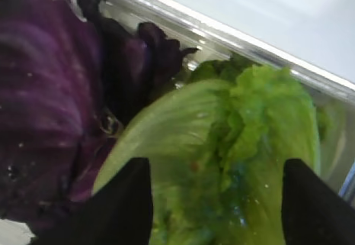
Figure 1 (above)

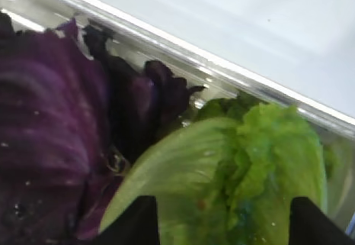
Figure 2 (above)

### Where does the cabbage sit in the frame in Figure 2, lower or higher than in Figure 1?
Lower.

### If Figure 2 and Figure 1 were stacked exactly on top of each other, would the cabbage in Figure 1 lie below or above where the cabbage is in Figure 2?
Above.

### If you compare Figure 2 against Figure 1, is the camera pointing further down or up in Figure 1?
Down.

